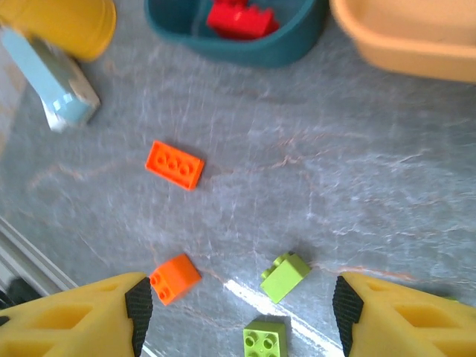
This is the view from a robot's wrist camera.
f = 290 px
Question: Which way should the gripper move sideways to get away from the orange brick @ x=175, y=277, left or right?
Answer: Right.

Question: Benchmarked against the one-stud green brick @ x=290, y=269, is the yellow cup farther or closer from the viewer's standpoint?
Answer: Farther.

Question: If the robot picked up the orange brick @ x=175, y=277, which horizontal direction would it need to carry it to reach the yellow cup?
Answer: Left.

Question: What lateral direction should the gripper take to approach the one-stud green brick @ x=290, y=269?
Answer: Right.

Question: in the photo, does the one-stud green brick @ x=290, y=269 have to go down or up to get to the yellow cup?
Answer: Up.

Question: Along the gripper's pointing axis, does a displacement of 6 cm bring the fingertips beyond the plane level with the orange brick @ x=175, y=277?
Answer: No.

